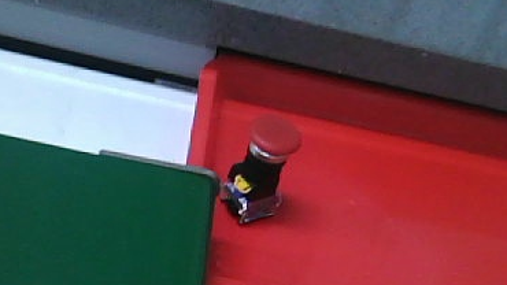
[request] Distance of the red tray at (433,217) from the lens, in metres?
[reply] 0.548 m
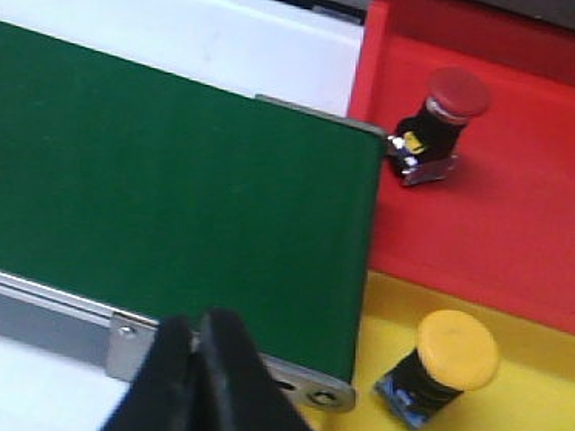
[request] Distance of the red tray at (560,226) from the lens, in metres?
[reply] 0.488 m
